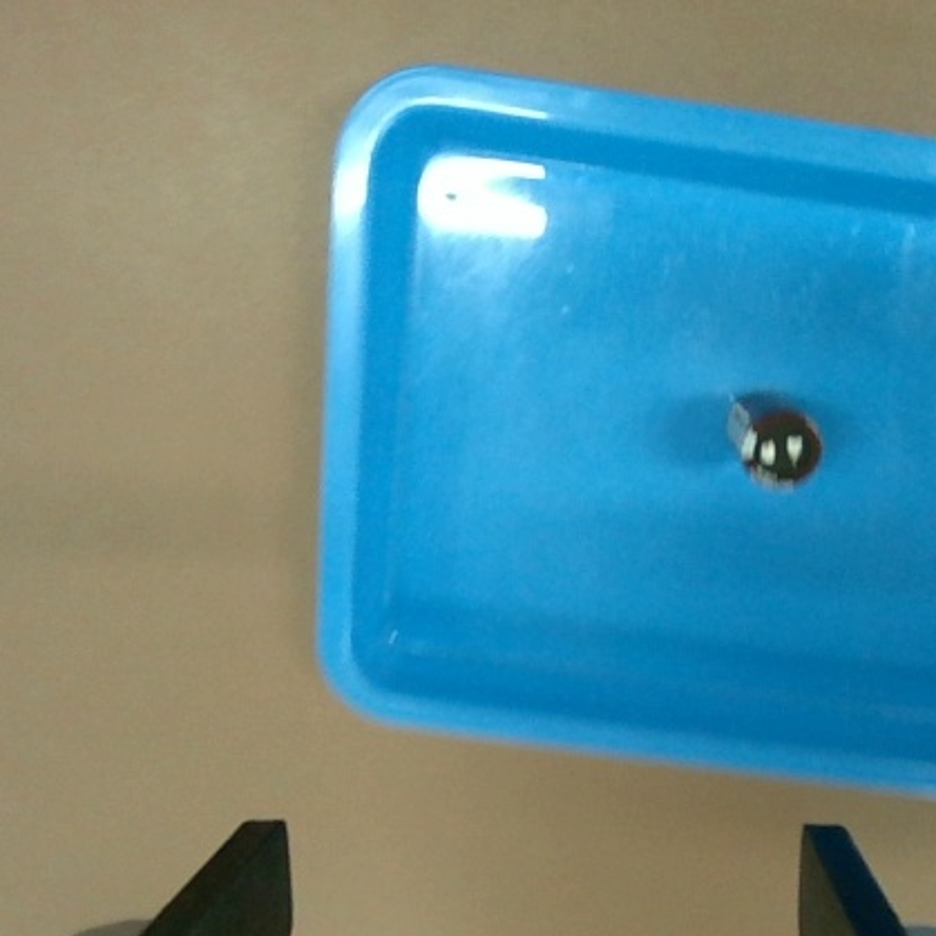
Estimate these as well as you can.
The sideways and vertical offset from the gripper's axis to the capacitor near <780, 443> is 7.7 centimeters to the right and 8.6 centimeters up.
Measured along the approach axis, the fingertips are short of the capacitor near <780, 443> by 16.1 centimeters.
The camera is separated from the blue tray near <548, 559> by 38.9 centimeters.
